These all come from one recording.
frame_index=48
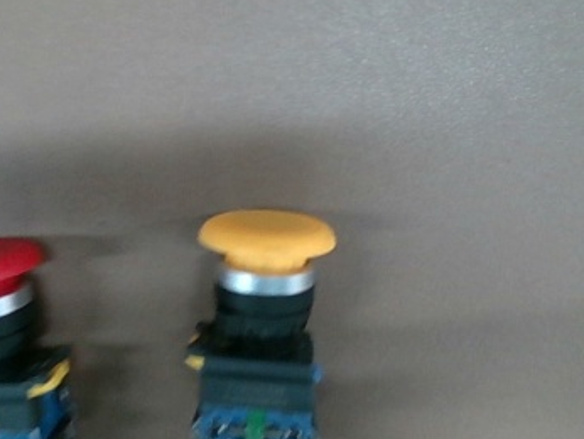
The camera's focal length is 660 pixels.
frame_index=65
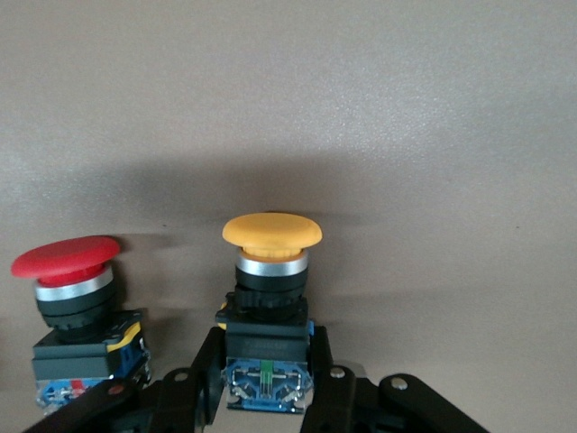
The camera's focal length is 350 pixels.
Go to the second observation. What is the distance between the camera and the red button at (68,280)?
0.142 m
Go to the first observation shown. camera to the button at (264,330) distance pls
0.189 m
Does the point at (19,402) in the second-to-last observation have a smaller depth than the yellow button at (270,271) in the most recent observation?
no
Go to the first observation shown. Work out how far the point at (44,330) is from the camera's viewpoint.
0.214 m
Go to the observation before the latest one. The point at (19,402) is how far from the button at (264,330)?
0.076 m
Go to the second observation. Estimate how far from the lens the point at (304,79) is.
0.147 m
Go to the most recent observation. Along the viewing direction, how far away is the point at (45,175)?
0.160 m
